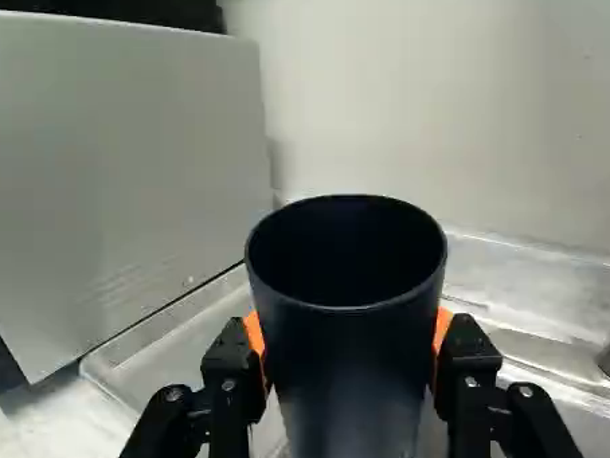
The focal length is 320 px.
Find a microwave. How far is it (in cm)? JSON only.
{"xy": [81, 177], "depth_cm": 28.3}
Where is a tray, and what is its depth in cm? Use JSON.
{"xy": [161, 316], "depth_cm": 38.5}
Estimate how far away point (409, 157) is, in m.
0.452
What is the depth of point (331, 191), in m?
0.535
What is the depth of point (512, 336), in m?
0.379
